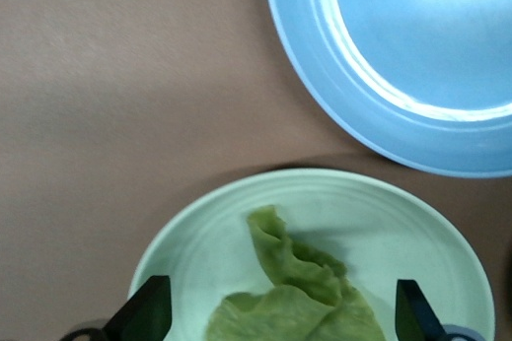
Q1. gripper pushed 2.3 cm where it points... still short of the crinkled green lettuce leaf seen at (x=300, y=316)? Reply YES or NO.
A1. YES

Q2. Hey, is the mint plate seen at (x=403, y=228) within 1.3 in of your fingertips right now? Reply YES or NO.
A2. NO

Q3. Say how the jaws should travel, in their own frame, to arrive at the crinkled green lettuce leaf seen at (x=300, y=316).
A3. 0.6 cm to the right, 3.4 cm down, 4.7 cm forward

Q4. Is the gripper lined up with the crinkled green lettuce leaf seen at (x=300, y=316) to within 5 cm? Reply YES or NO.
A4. YES

